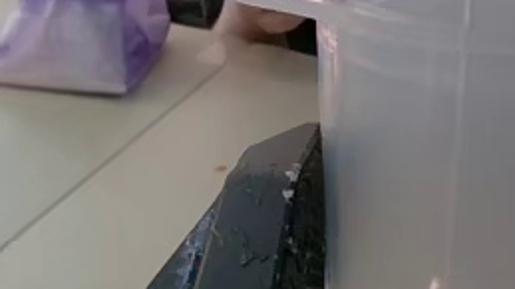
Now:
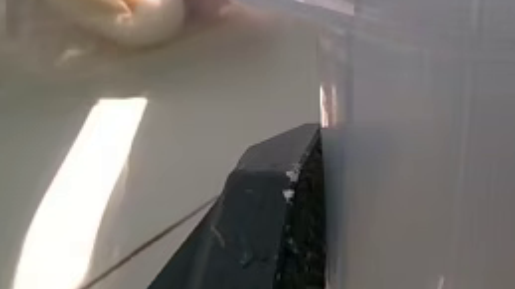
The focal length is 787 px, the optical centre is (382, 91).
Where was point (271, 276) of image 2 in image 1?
on the gripper
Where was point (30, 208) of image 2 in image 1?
out of view
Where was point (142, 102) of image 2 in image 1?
out of view
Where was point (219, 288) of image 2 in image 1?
on the gripper
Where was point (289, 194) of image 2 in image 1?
on the gripper
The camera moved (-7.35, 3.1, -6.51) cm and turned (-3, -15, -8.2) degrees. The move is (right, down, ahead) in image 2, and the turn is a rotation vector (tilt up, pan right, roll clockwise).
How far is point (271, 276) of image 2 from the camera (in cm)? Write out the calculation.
Match in image 1: it moves with the camera, so can't triangulate
Depth by eye ≈ 6.7 cm
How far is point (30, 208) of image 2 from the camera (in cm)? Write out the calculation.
Match in image 1: out of view, so can't triangulate
Depth by eye ≈ 33.8 cm
